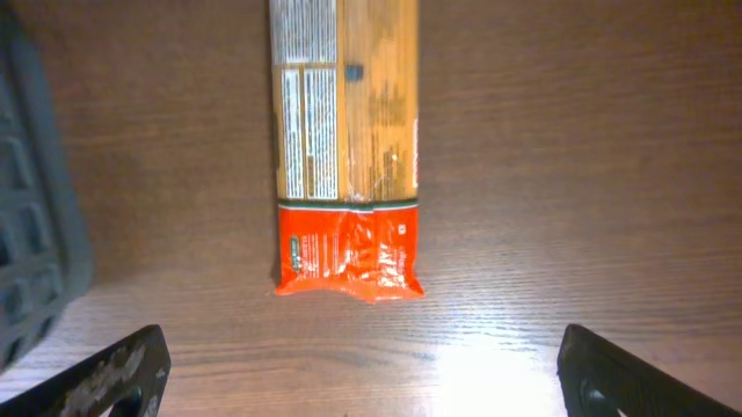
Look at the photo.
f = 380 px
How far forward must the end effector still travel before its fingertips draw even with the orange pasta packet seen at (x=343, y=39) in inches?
roughly 6.2in
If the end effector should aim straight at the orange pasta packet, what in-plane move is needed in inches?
left: 0.6in / up: 2.7in
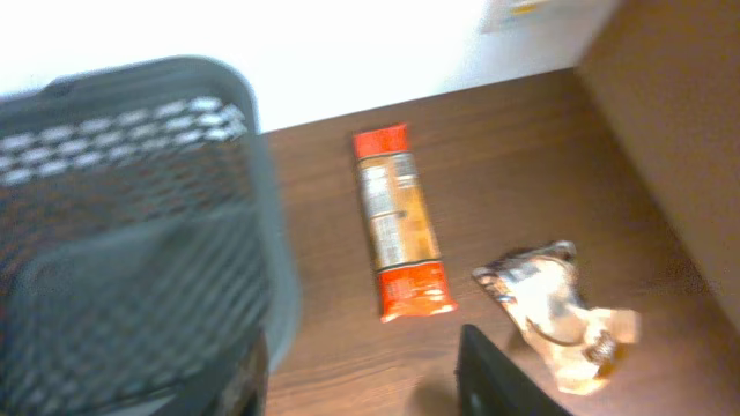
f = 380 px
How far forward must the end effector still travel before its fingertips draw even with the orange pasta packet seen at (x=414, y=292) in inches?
roughly 13.8in
